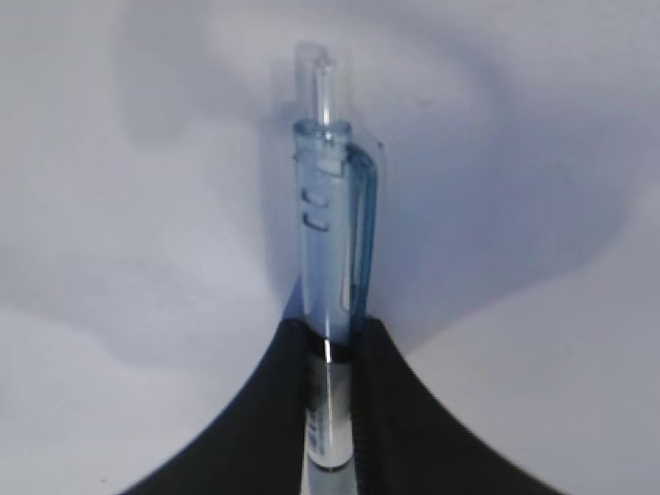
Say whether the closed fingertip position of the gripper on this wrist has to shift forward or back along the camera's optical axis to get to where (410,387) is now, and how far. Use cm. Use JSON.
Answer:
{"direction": "back", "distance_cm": 3.5}

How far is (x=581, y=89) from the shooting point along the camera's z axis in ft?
0.301

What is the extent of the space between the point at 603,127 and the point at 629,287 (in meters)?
0.037

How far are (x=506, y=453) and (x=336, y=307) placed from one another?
0.215 feet

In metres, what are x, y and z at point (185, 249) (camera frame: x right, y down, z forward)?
(-0.032, 0.005, 0.110)

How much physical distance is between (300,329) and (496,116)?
5.9 centimetres

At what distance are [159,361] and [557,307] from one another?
94 millimetres

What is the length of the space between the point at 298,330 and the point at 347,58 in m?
0.056

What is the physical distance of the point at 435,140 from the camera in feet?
0.318

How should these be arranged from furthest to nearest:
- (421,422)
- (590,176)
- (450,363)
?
(450,363), (590,176), (421,422)

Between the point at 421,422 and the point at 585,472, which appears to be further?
the point at 585,472

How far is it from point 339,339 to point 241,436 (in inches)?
1.70

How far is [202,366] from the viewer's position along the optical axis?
124 mm

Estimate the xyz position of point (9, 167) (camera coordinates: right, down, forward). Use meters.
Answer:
(-0.066, -0.012, 0.104)

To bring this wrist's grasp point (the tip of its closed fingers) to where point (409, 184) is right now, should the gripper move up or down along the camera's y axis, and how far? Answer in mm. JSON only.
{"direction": "up", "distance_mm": 34}

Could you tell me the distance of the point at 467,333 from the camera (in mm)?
117

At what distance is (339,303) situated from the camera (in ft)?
0.359

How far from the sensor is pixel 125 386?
0.129 meters

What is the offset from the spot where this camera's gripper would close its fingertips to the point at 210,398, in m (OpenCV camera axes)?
(-0.030, 0.018, 0.008)

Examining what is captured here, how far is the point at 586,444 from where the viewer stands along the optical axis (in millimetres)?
131

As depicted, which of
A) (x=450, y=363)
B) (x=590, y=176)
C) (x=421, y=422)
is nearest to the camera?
(x=421, y=422)

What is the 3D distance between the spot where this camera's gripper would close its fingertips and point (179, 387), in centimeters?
4.0

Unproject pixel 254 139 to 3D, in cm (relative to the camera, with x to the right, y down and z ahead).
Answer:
(-1.5, -1.7, 9.8)

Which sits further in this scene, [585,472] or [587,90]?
[585,472]

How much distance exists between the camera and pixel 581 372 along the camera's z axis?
0.120m

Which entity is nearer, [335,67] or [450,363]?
[335,67]

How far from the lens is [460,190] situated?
0.101m
